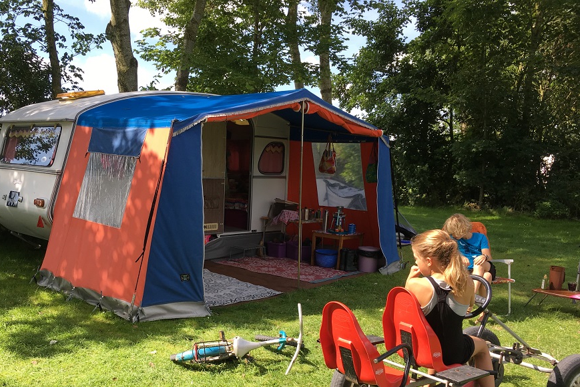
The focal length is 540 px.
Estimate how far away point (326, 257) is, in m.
8.242
